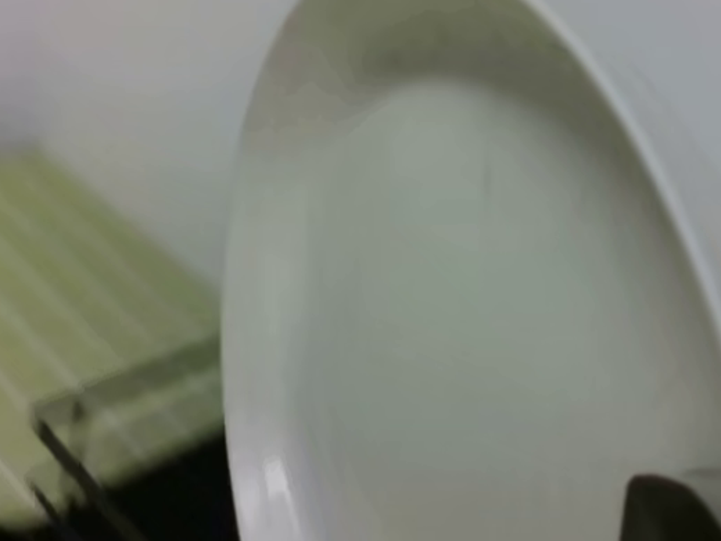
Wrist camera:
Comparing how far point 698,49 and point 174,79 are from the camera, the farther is point 174,79.
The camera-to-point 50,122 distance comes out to 74.8 centimetres.
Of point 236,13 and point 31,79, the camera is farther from point 31,79.
